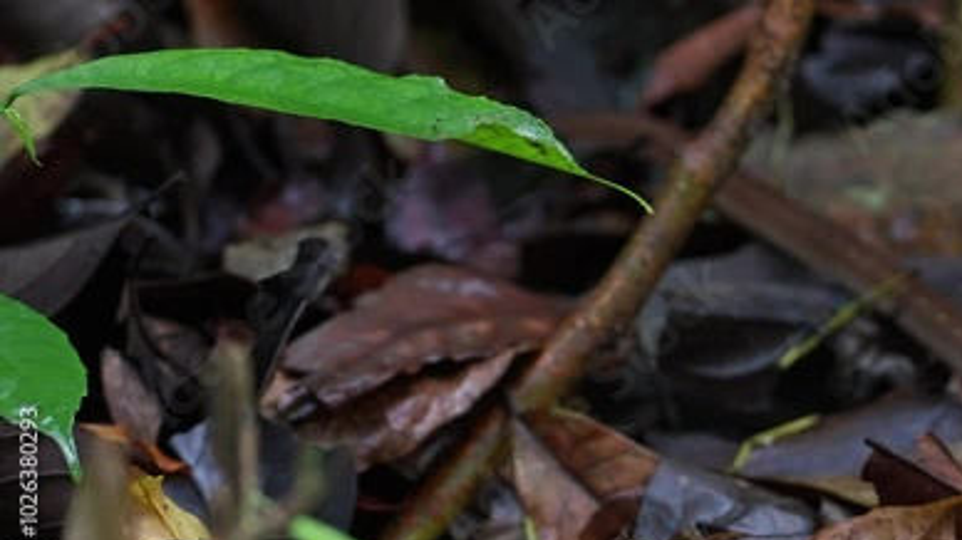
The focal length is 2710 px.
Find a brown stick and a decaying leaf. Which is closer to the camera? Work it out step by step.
Brown stick: pixel (846, 268), depth ≈ 139.8 cm
Decaying leaf: pixel (407, 357), depth ≈ 119.2 cm
Depths: 119.2 < 139.8
Closer: decaying leaf
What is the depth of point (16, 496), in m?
0.983
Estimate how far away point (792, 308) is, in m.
1.361
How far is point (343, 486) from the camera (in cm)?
109.1
